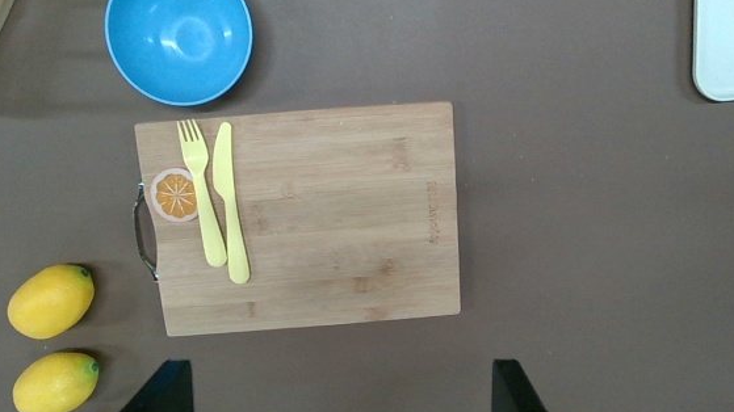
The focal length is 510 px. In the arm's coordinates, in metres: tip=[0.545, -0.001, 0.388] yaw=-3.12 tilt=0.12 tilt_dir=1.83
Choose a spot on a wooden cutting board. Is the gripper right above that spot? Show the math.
Wooden cutting board: pixel (347, 189)
Where the gripper would land: (355, 163)
Error right in the picture: about -0.010 m
Error up in the picture: about -0.027 m
Picture right, in the arm's axes = (cos(yaw), sin(yaw)) = (cos(-3.12), sin(-3.12)) = (-1.000, -0.022)
Picture up, in the arm's axes = (-sin(yaw), cos(yaw)) = (0.022, -1.000)
Move = error right * picture right + error up * picture up = -0.010 * (-1.000, -0.022) + (-0.027) * (0.022, -1.000) = (0.009, 0.027) m
Target = tip + move = (0.545, -0.001) + (0.009, 0.027) = (0.554, 0.026) m
Length of the move = sqrt(0.009^2 + 0.027^2) = 0.028 m
Lined up (within 0.02 m)? 0.028 >= 0.02, so no
